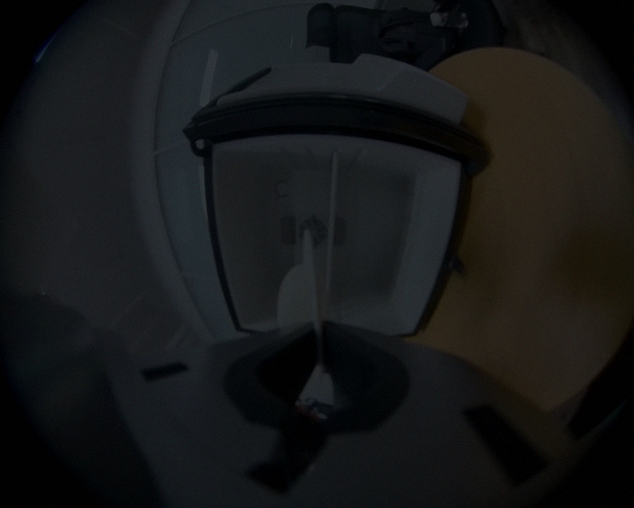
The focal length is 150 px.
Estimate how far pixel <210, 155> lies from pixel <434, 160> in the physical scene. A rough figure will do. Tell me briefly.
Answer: Just about 35 cm.
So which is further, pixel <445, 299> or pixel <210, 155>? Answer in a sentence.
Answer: It's pixel <445, 299>.
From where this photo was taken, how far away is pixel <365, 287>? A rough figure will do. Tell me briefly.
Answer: Close to 46 cm.
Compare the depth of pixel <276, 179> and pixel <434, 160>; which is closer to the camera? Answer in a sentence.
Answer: The closer one is pixel <434, 160>.
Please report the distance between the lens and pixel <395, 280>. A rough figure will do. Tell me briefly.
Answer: Roughly 39 cm.
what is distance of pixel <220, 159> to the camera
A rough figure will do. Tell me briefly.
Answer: 19 cm.
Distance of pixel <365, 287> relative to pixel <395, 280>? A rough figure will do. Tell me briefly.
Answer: 10 cm or so.
